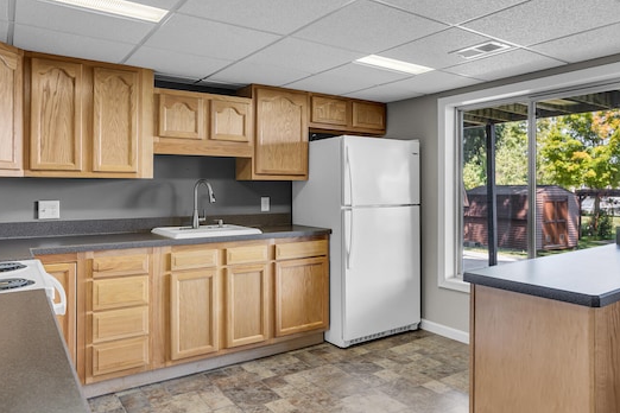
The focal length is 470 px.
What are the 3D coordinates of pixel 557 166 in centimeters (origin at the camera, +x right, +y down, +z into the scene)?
(178, -29, 337)

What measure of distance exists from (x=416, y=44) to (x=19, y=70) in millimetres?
2292

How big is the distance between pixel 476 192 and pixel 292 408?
232 centimetres

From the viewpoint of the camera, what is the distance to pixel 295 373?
3.21 m

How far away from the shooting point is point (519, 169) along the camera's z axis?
3630 mm

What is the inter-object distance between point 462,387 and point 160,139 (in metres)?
2.57

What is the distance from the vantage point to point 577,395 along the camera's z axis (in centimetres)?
151

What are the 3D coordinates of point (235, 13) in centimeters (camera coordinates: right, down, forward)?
(-35, -91, 219)

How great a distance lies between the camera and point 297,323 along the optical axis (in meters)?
3.63

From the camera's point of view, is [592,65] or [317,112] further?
[317,112]

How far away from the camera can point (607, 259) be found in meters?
2.13

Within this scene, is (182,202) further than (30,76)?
Yes

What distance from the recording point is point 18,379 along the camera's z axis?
0.84m

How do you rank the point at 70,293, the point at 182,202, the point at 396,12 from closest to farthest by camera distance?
the point at 396,12 → the point at 70,293 → the point at 182,202

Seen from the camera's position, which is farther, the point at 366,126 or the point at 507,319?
the point at 366,126

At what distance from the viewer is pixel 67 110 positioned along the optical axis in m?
2.93

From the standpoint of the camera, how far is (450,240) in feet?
13.2

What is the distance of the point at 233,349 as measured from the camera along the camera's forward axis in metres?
3.34

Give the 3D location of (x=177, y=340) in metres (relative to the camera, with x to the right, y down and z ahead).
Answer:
(-0.86, 0.87, 3.10)

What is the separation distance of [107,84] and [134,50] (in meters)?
0.42

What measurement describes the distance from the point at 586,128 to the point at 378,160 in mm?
1464

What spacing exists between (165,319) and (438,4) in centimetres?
244

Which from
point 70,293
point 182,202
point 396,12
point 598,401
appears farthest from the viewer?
point 182,202
